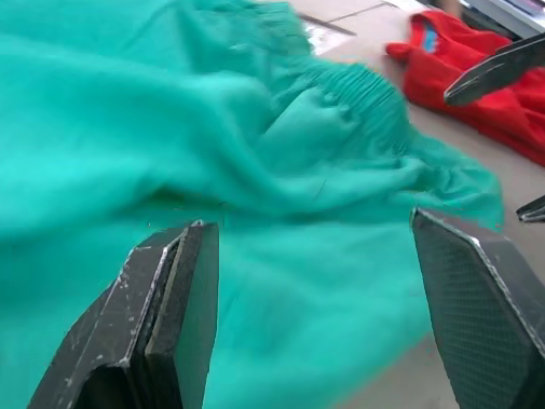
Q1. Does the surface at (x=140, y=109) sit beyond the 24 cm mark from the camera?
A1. no

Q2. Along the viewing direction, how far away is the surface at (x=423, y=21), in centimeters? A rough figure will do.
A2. 48 cm from the camera.

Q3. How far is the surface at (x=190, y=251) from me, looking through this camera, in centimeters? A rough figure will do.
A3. Close to 7 cm.

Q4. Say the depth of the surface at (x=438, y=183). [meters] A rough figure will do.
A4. I'd estimate 0.24 m.

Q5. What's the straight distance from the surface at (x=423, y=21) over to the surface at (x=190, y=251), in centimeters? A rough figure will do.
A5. 50 cm

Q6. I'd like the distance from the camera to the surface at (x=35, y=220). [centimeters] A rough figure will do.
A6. The depth is 11 cm.

